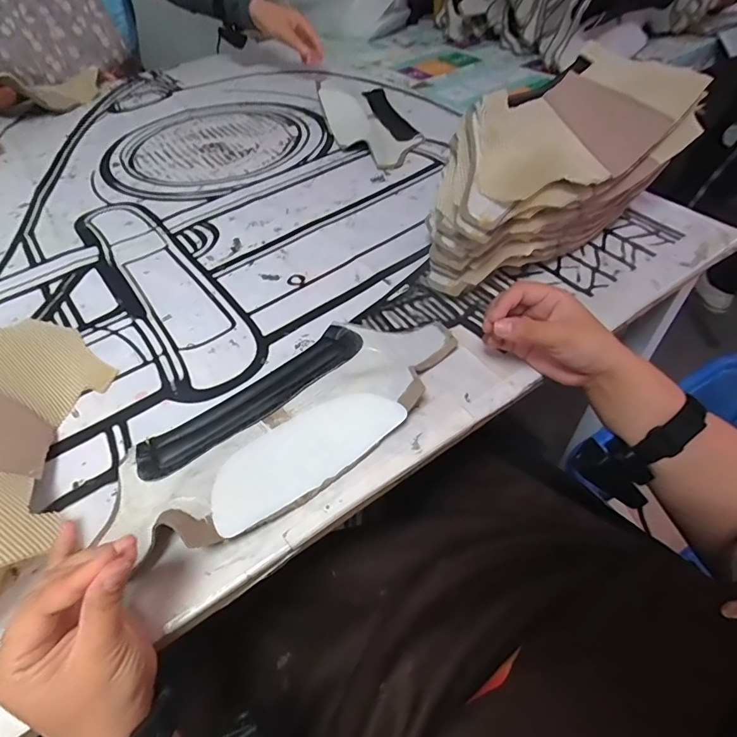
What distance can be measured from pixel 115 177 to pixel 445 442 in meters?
0.726

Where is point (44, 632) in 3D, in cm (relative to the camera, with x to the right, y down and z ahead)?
(-16.2, 13.2, 23.4)

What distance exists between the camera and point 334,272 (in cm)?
57.0

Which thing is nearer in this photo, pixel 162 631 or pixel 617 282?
pixel 162 631

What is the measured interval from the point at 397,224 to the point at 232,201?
0.257 m

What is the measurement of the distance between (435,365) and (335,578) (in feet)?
0.889

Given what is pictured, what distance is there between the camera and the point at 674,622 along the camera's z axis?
0.262 metres

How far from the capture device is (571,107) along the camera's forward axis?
1.958ft

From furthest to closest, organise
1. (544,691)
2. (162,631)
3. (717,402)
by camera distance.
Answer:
(717,402), (162,631), (544,691)

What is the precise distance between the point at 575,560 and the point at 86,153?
3.279 ft

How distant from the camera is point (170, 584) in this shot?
331 mm

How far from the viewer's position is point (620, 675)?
0.836ft

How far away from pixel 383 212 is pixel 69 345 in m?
0.423

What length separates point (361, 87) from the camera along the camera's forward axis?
3.091 ft

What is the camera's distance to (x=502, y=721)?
0.254 meters

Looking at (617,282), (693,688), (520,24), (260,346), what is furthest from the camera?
(520,24)

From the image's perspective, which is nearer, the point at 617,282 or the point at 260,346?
the point at 260,346

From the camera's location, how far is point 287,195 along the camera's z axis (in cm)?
70.3

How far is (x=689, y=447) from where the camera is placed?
1.312 feet

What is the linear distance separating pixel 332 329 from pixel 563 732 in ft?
1.177

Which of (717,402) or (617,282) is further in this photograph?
(717,402)

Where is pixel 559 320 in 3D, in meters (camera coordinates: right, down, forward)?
(0.163, -0.041, 0.399)

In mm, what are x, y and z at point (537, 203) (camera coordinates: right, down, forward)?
(159, -155, 440)
